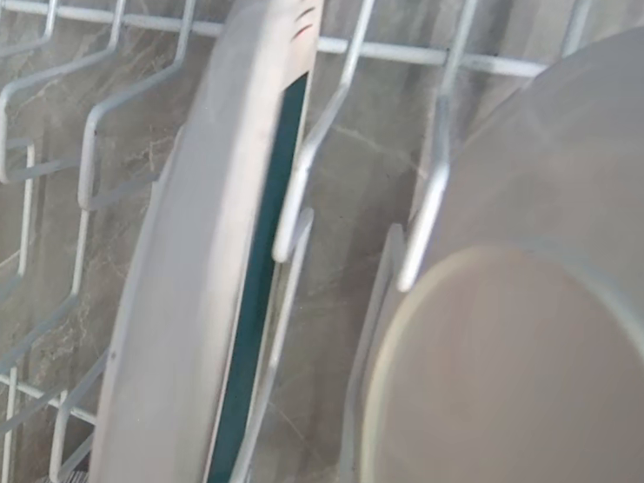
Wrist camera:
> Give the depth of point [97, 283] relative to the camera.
Roughly 23.4 cm from the viewpoint.
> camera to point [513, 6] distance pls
I'd estimate 19.8 cm.
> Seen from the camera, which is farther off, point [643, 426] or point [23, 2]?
Point [23, 2] is farther.
